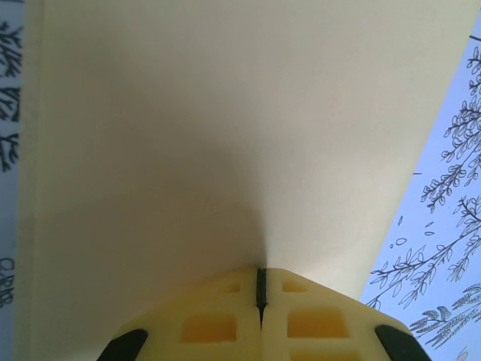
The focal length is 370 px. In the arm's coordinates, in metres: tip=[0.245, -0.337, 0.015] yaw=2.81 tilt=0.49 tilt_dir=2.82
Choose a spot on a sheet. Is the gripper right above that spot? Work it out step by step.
Sheet: pixel (260, 96)
Spot straight below the gripper: (257, 282)
Error right in the image: about 0.001 m
Error up in the image: about 0.050 m
Image right, in the arm's axes = (cos(yaw), sin(yaw)) = (cos(2.81), sin(2.81)) = (-0.946, 0.326)
Image up, in the arm's axes = (-sin(yaw), cos(yaw)) = (-0.326, -0.946)
Move = error right * image right + error up * image up = 0.001 * (-0.946, 0.326) + 0.050 * (-0.326, -0.946) = (-0.017, -0.047) m
Target = tip + move = (0.245, -0.337) + (-0.017, -0.047) = (0.228, -0.384) m
Length of the move = sqrt((-0.017)^2 + (-0.047)^2) = 0.050 m
Lined up (within 0.02 m)? 0.050 >= 0.02, so no
